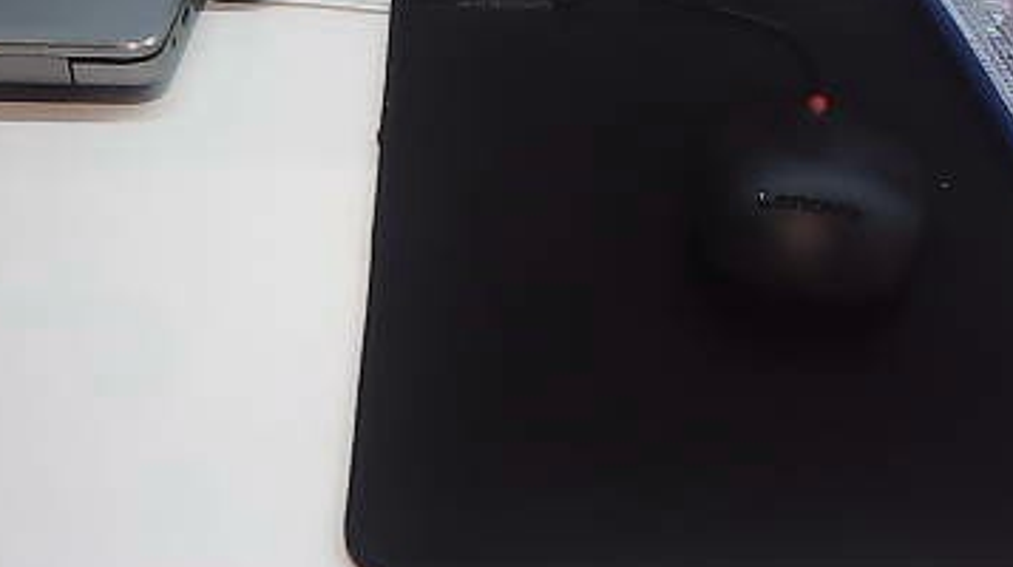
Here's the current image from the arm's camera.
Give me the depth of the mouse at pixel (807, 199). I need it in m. Roughly 0.335 m.
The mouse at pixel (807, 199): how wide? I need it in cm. Roughly 6.2 cm.
